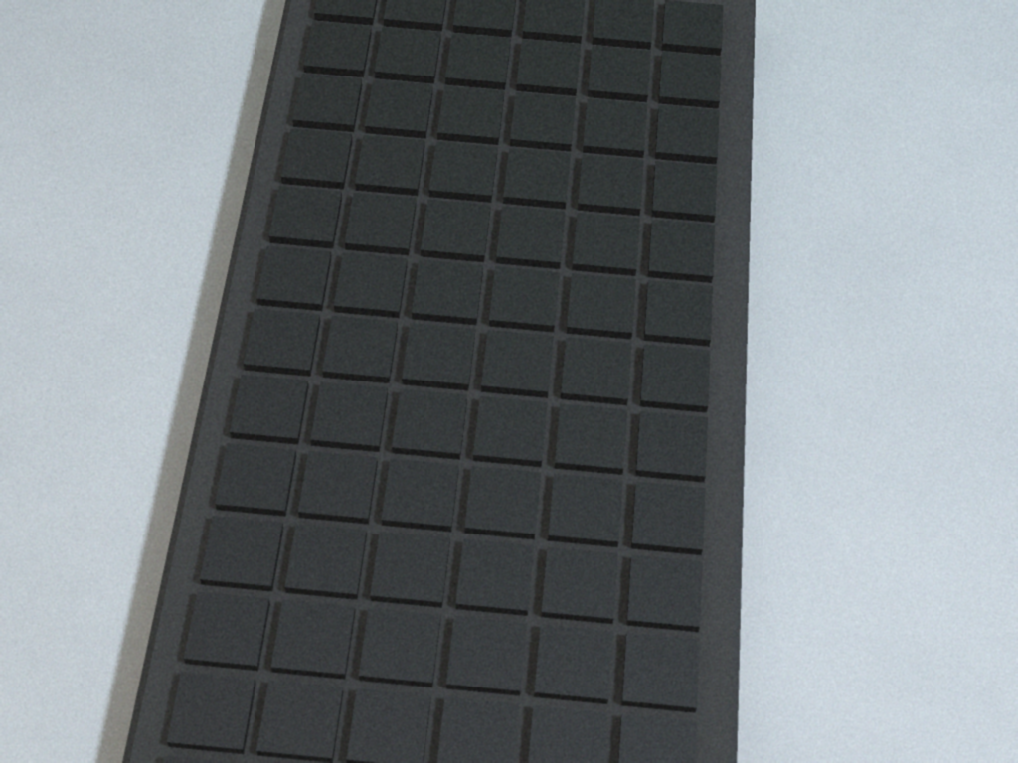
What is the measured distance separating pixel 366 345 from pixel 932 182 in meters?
0.16

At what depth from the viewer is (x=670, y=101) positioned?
0.48 meters

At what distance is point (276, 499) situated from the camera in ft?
1.34

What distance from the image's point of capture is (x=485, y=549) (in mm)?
403

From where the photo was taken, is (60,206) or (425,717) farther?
(60,206)

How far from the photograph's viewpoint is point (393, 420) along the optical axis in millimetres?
424

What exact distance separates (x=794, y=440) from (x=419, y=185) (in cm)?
11.5

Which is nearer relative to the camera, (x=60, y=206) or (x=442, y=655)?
(x=442, y=655)

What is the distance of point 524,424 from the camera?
1.381 ft

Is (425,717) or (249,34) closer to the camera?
(425,717)

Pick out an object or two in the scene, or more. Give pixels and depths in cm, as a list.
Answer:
- keyboard [472, 398]: 42.8 cm

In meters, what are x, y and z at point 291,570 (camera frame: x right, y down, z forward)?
(-0.048, 0.042, 0.399)

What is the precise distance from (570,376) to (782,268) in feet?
0.24

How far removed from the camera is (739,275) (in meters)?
0.45

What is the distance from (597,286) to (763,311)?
0.156 feet

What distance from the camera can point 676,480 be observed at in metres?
0.42

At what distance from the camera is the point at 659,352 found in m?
0.43

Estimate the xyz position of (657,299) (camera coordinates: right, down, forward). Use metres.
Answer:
(0.036, -0.020, 0.441)
